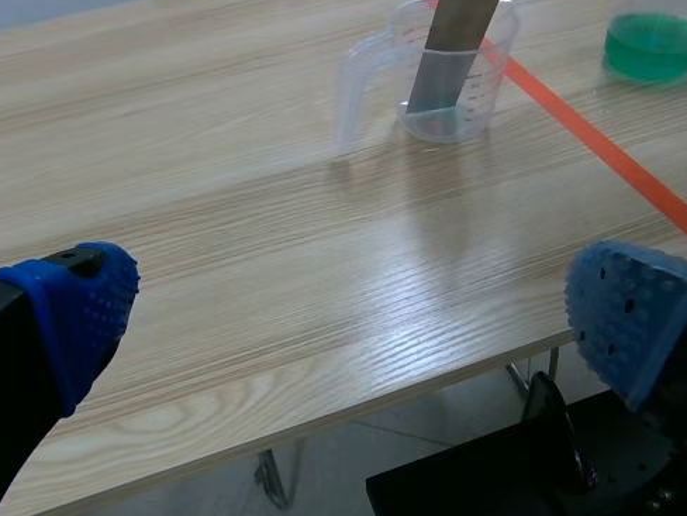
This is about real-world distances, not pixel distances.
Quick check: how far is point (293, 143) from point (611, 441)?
~37.8cm.
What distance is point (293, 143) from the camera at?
~44.7cm.
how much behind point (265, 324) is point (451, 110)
~7.8cm.
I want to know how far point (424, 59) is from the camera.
~37.5cm.
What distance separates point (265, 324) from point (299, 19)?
~39.6cm.
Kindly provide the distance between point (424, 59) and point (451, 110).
~5.0cm.
